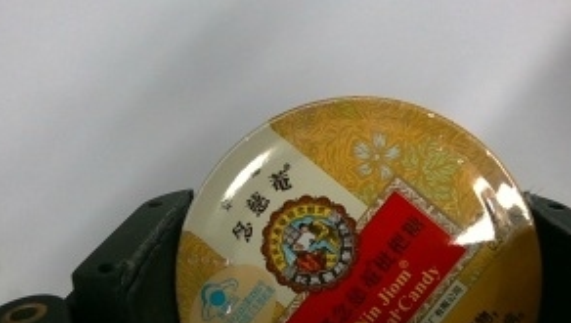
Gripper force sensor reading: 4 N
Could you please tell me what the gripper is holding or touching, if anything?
A round candy tin

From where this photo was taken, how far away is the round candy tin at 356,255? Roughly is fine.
7cm

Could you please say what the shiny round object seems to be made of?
Metal

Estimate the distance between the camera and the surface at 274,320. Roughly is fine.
7cm

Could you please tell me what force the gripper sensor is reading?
The gripper force sensor is reading 4 N.

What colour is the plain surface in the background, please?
Light grey

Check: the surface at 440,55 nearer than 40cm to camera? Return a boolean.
true

